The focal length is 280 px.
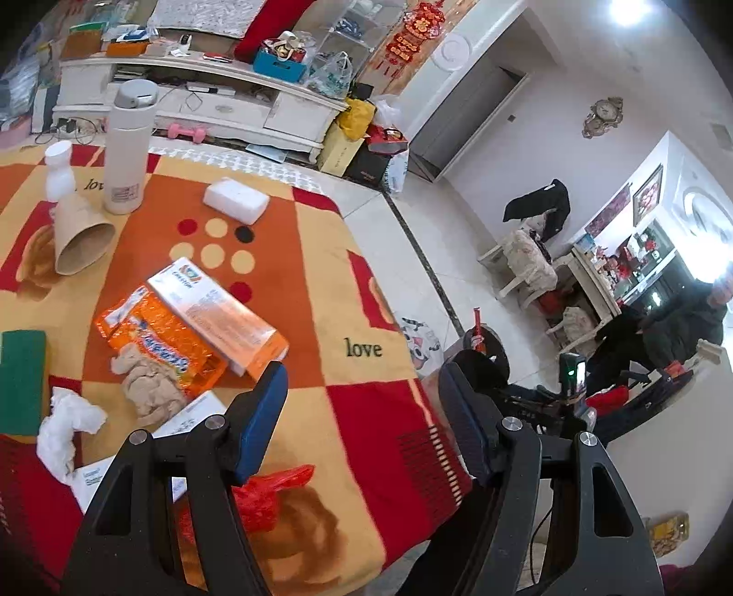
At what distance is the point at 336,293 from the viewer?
1.288 ft

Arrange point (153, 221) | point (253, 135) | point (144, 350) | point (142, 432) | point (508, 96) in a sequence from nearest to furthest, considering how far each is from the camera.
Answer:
point (142, 432) < point (144, 350) < point (153, 221) < point (253, 135) < point (508, 96)

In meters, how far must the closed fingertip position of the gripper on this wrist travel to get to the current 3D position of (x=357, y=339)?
0.231

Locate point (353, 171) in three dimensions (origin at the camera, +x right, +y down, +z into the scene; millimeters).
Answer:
(-65, -905, 1859)

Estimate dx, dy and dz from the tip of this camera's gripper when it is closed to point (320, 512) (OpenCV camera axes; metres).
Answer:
(-0.039, 0.161, 0.074)

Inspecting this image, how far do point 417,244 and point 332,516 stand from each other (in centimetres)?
175.1

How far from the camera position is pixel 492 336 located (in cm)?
103.2

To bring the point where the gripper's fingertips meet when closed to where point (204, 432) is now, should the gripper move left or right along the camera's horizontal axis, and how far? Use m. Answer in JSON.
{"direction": "left", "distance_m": 0.047}

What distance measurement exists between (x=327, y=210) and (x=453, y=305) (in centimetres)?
126.3

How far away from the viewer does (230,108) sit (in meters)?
1.215

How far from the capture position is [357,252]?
0.485 metres

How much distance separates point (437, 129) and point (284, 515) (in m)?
4.372

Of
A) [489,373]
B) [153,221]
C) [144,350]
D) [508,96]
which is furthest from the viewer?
[508,96]

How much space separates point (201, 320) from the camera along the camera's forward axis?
0.766 feet

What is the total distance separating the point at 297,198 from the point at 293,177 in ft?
0.261

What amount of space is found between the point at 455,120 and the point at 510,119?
1089mm

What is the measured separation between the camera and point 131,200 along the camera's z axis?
10.21 inches

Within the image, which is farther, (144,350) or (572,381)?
(572,381)

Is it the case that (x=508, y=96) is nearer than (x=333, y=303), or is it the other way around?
(x=333, y=303)

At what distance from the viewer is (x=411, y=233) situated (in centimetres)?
187.7

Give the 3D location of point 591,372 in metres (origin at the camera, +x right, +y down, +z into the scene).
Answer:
(2.015, 0.637, 1.825)

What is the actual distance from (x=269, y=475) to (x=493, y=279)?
2439mm

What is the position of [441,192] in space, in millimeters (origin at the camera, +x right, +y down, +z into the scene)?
(950, -1288, 3133)

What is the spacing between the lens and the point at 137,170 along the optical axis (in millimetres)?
240

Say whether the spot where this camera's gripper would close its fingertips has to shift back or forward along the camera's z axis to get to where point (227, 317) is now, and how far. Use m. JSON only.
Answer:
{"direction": "forward", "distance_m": 0.120}

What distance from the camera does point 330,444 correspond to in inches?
10.10

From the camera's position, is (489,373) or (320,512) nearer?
(320,512)
